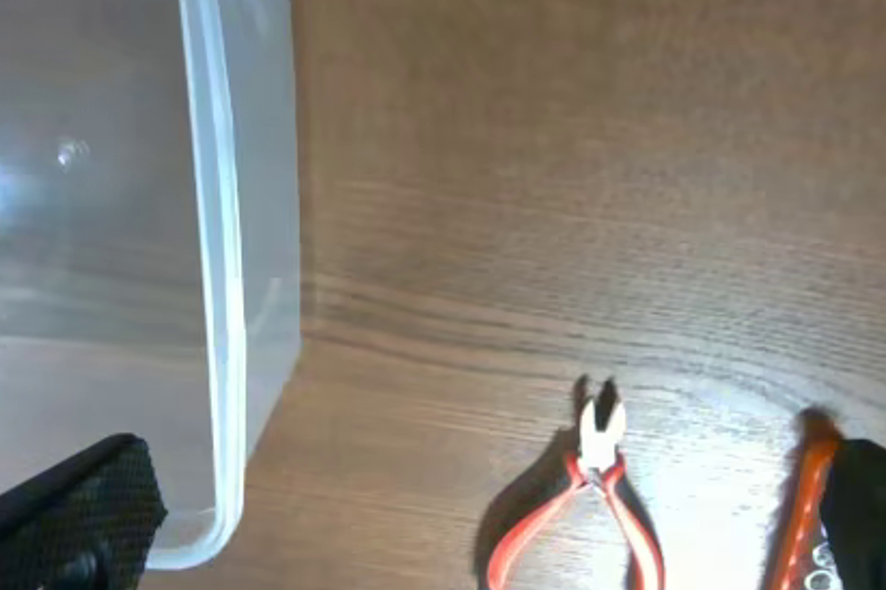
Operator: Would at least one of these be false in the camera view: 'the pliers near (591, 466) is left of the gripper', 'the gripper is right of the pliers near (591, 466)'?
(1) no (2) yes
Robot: 2
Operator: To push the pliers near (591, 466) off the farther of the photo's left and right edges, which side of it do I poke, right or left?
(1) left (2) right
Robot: 2
